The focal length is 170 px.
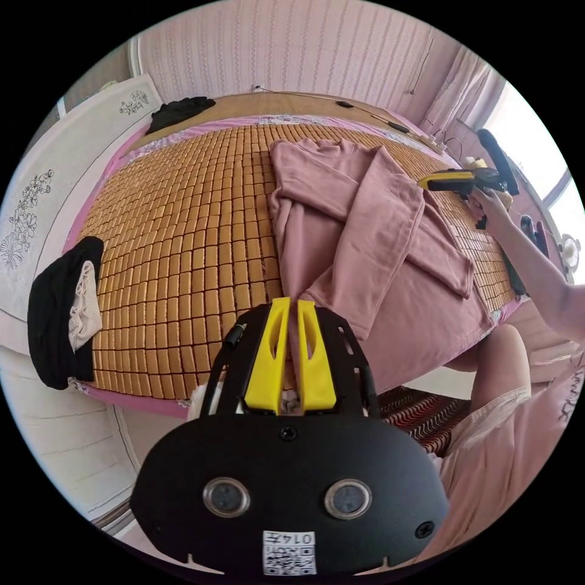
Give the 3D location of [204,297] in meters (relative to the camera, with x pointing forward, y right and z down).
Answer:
(0.225, -0.130, 0.000)

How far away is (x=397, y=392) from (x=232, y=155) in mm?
868

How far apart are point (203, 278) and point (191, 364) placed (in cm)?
12.3

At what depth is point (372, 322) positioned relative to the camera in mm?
226

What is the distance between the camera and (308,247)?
0.25 m

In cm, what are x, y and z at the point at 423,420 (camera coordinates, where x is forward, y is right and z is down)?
(26.7, 30.1, 28.7)

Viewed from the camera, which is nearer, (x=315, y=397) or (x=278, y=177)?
(x=315, y=397)

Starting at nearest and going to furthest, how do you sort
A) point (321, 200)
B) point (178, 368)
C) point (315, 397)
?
point (315, 397)
point (178, 368)
point (321, 200)

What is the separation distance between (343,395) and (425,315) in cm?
26.6

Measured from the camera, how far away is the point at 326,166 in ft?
1.02

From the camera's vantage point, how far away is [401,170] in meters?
0.34

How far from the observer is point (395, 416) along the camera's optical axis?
33.5 centimetres

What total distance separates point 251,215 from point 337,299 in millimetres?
201

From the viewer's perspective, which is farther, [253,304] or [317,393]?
[253,304]

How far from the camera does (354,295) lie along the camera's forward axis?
0.771ft

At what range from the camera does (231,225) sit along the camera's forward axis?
0.866ft

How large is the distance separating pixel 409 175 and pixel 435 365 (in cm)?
54.2

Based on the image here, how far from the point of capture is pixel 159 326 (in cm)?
20.4

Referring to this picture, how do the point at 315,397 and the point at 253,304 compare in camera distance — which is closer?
the point at 315,397

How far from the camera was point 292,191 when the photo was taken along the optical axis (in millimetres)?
257

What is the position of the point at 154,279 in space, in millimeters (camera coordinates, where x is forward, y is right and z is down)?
(223, -231, -30)

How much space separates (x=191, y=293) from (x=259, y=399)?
8.63 inches

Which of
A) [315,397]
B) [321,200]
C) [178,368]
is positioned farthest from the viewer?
[321,200]
